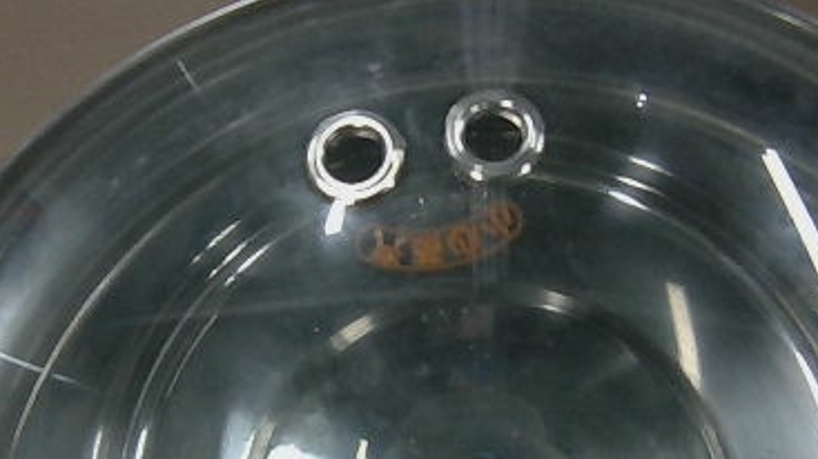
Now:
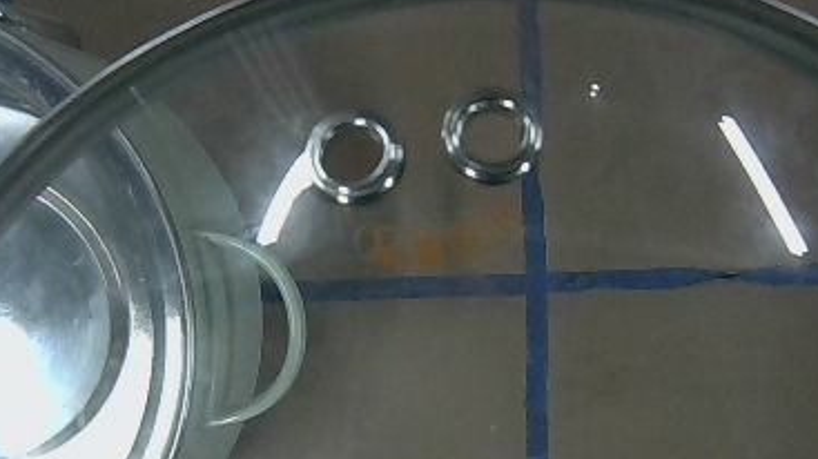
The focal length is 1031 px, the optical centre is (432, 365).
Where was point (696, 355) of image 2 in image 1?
out of view
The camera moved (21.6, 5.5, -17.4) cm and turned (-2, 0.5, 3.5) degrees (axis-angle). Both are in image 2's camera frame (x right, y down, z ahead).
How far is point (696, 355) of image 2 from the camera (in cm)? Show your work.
In image 1: out of view, so can't triangulate
Estimated depth: about 48.8 cm
